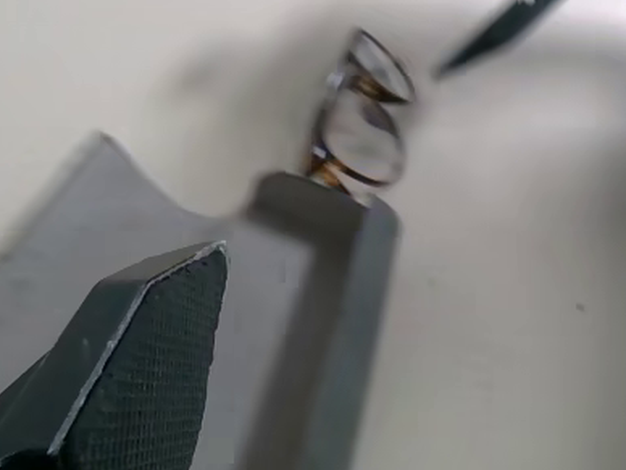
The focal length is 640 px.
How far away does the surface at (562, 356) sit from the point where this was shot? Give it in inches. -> Close to 8.8 inches.
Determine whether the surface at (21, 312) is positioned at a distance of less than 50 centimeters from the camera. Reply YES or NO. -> YES
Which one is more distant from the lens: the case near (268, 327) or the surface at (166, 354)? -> The case near (268, 327), it's more distant.
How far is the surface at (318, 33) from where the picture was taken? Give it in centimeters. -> About 36.9 centimeters.
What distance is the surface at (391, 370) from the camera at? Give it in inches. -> The depth is 8.3 inches.
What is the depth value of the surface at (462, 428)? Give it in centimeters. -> About 19.8 centimeters from the camera.
